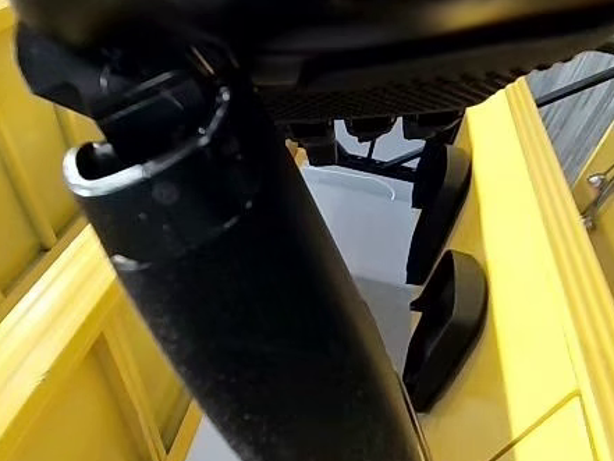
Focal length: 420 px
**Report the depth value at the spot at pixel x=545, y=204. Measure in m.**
around 0.440 metres

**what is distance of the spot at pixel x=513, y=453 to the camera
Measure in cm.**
around 34.7 centimetres

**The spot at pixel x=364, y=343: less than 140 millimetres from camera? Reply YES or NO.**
YES

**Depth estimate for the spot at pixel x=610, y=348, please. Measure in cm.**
around 31.2 centimetres

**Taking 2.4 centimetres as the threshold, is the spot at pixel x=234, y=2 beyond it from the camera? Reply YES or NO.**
YES

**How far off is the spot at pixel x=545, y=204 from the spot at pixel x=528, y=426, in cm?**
around 22.6 centimetres

